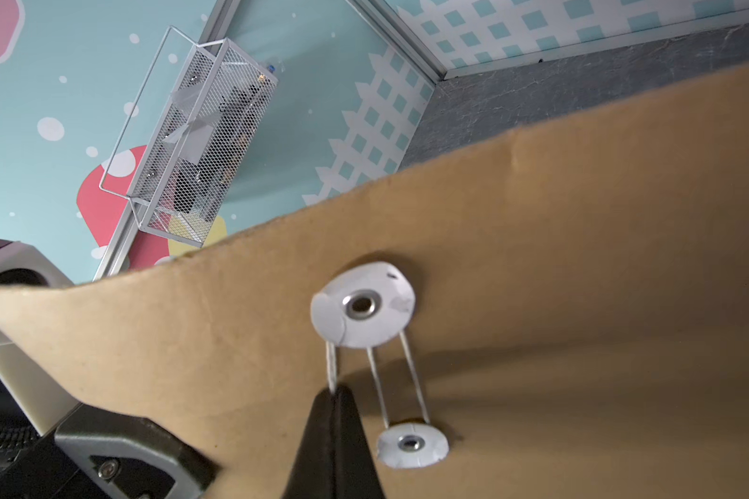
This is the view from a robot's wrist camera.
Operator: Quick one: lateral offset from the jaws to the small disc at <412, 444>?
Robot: right 24 mm
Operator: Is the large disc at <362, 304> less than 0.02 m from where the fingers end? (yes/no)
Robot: no
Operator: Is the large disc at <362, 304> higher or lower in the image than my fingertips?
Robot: higher
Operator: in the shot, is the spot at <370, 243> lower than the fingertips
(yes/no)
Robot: no
